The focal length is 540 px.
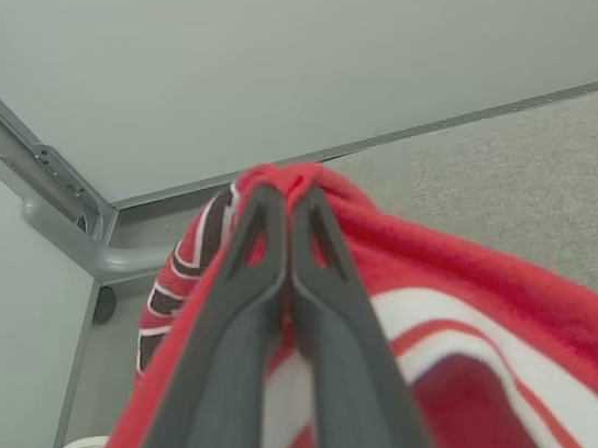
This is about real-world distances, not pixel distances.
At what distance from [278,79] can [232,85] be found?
62 millimetres

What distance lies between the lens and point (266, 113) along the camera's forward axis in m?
0.73

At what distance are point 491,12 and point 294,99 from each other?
0.26 meters

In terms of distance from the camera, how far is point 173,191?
849mm

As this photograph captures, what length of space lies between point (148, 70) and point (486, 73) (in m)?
0.43

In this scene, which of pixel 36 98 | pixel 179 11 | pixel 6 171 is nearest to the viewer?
pixel 179 11

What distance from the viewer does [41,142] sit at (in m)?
0.77

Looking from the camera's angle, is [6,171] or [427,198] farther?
[6,171]

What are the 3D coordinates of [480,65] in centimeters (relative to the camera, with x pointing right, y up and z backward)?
(22.7, 19.9, -66.4)

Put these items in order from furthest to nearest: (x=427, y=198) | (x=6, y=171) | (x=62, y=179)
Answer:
(x=62, y=179)
(x=6, y=171)
(x=427, y=198)

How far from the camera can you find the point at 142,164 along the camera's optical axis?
0.80m

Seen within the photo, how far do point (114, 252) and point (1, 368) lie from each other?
0.825 ft

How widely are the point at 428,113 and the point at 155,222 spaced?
471mm

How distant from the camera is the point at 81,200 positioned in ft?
2.70

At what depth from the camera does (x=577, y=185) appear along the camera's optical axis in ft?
1.05

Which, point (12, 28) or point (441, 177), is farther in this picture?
point (12, 28)

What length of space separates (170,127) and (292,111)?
0.580 feet

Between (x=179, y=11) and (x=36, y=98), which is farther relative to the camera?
(x=36, y=98)

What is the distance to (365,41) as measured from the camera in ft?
2.10

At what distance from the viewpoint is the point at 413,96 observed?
0.70 metres

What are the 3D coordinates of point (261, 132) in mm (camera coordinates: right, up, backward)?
(-54, 131, -753)

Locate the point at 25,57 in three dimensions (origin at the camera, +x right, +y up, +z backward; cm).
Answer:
(-35.4, 21.5, -65.7)

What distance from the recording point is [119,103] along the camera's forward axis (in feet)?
2.34
